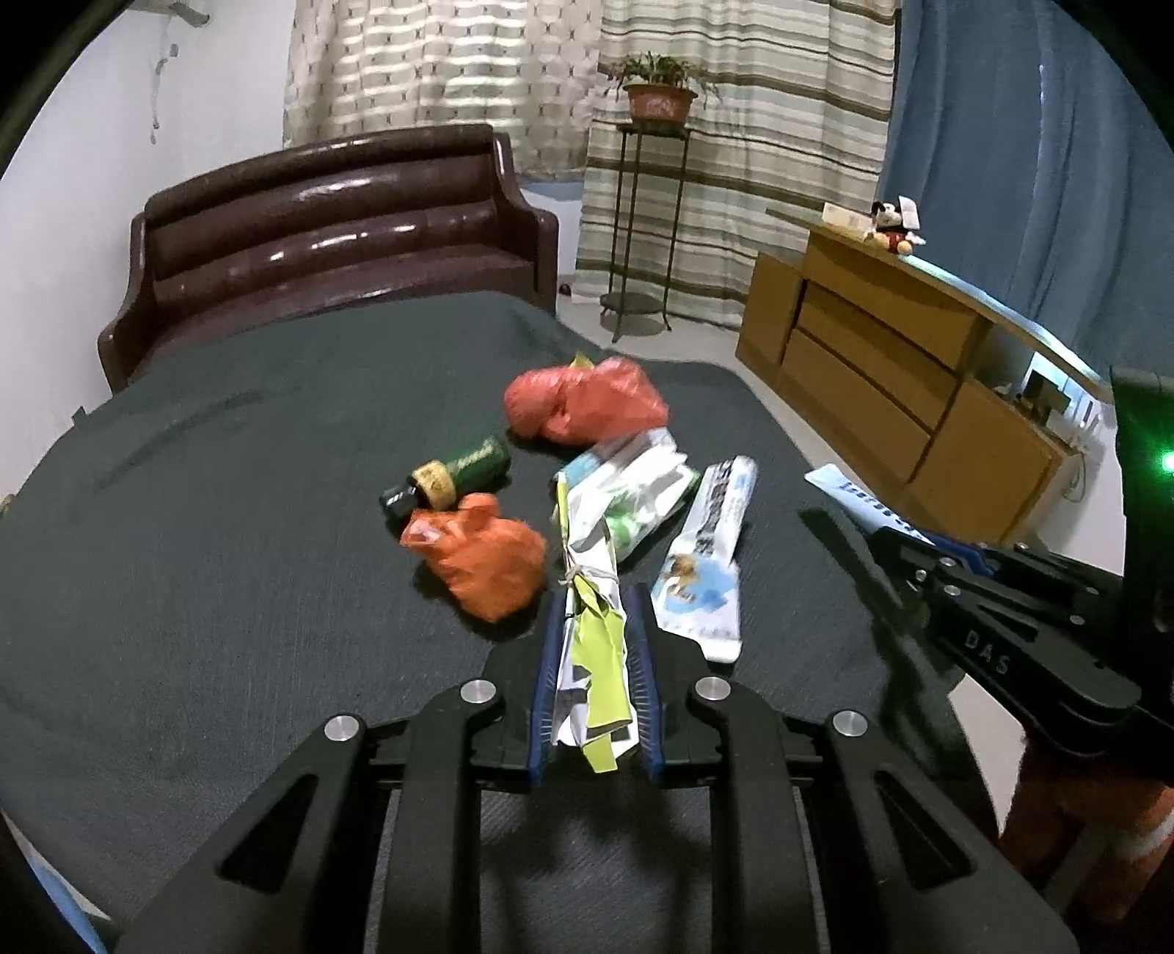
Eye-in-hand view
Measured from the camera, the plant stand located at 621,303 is 66.4 inches away.
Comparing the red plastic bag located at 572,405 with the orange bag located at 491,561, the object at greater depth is the red plastic bag.
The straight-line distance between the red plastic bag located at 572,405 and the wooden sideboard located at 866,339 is 46.5 inches.
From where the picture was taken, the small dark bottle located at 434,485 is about 7.4 inches away.
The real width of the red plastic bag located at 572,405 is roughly 1.5 inches.
